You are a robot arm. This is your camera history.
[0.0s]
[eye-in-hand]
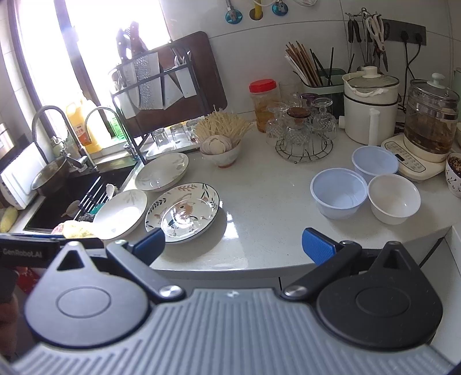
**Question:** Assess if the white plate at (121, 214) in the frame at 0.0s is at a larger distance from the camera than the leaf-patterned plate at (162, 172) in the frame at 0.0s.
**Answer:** Nope

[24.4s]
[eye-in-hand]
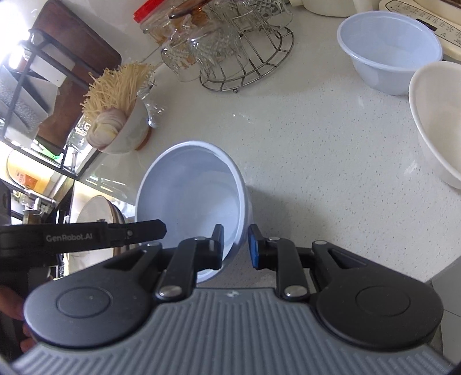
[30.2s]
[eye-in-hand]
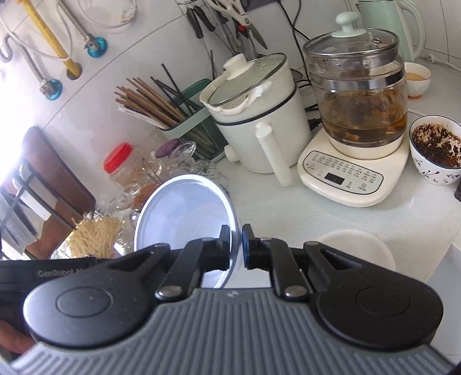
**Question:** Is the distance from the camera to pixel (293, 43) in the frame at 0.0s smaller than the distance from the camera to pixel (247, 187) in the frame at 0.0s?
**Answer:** Nope

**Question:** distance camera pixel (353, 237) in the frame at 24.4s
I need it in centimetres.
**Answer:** 14.2 cm.

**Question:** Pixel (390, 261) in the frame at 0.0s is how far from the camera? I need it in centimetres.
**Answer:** 6.9 cm from the camera.

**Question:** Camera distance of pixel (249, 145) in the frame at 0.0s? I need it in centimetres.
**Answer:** About 66.8 cm.

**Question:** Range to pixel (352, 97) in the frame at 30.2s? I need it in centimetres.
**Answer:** It's 23.1 cm away.

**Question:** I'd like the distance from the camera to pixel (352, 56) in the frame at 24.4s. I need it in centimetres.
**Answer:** Maybe 14.9 cm.

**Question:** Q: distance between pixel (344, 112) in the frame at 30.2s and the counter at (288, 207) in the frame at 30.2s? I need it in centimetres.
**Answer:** Somewhere around 17.5 cm.

